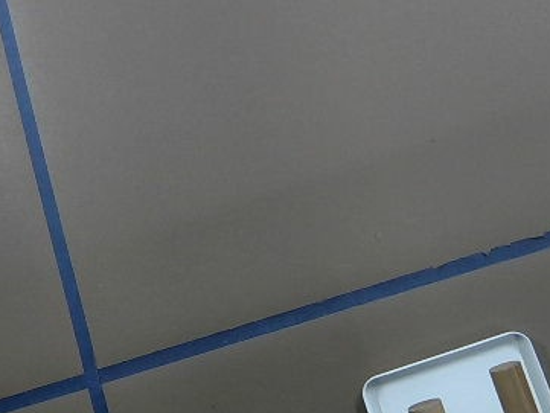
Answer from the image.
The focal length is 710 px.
Q1. Let me know whether the spot at pixel (113, 183) is farther from the camera than 90 cm.
A1. no

Q2. Checking: how far is the spot at pixel (102, 389) from my camera right now? Use centimeters. Tell me briefly.
A2. 46.9 cm, roughly.

Q3. What depth would a depth sensor at the camera report for the spot at pixel (502, 349)? Use centimeters. Answer in a sentence.
A3. The camera is 42.8 cm from the spot at pixel (502, 349).

Q4. In this photo, does the spot at pixel (518, 326) lie less than 20 cm from the point the shot was taken from?
A4. no

Q5. What is the depth value of the spot at pixel (268, 159)? Use centimeters. Tell me briefly.
A5. Roughly 46.9 cm from the viewpoint.

Q6. Along the viewing direction, how far away is the spot at pixel (288, 186)? Use centimeters. Tell me briefly.
A6. About 46.4 cm from the camera.

